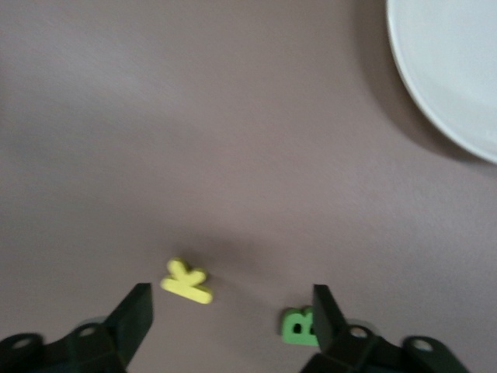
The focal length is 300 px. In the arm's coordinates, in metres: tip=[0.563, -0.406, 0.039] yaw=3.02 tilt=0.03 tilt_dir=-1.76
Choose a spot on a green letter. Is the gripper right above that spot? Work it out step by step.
Green letter: at (297, 326)
Going straight down, the gripper lands at: (236, 274)
Error right in the image ~ 0.042 m
Error up in the image ~ -0.037 m
Image right, in the arm's axes = (cos(yaw), sin(yaw)) = (cos(3.02), sin(3.02)) = (-0.993, 0.121)
Image up, in the arm's axes = (-sin(yaw), cos(yaw)) = (-0.121, -0.993)
Move = error right * image right + error up * image up = 0.042 * (-0.993, 0.121) + (-0.037) * (-0.121, -0.993) = (-0.037, 0.042) m
Goal = tip + move = (0.563, -0.406) + (-0.037, 0.042) = (0.526, -0.364) m
Distance to move = sqrt((-0.037)**2 + 0.042**2) = 0.056 m
Lined up (within 0.02 m)? 0.056 >= 0.02, so no
